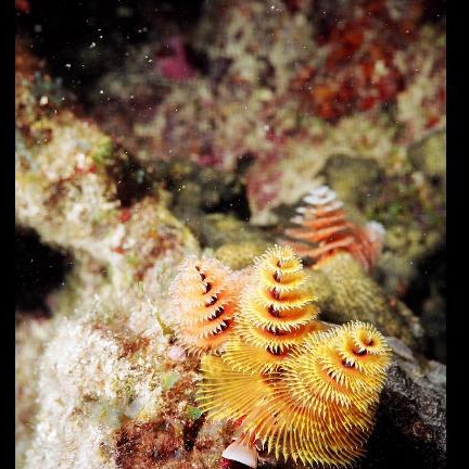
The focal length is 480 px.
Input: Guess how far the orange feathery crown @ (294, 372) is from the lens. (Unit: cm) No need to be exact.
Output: 7 cm
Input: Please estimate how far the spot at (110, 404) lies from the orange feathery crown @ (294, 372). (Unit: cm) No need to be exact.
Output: 4 cm
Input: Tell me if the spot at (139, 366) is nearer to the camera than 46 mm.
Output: Nope
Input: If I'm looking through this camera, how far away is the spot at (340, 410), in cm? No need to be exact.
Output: 7 cm
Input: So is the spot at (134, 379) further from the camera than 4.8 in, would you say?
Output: Nope
